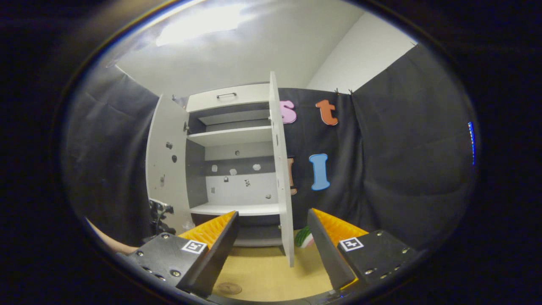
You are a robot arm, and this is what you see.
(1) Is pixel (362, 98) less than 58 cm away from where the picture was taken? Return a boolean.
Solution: False
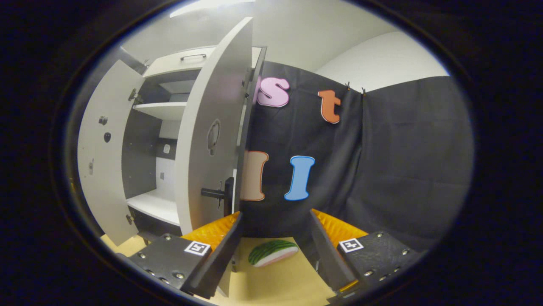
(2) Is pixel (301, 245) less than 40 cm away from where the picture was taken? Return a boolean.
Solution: False
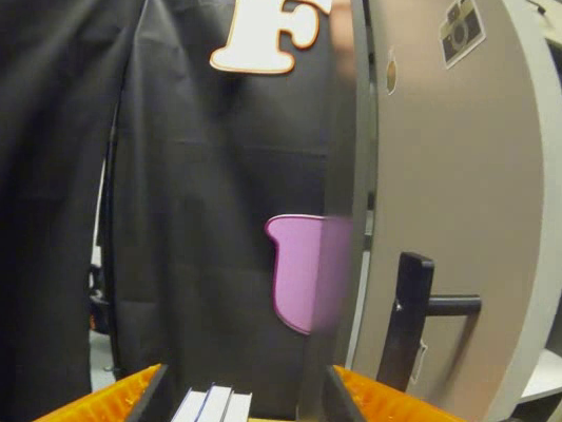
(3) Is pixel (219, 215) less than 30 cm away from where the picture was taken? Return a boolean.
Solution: False
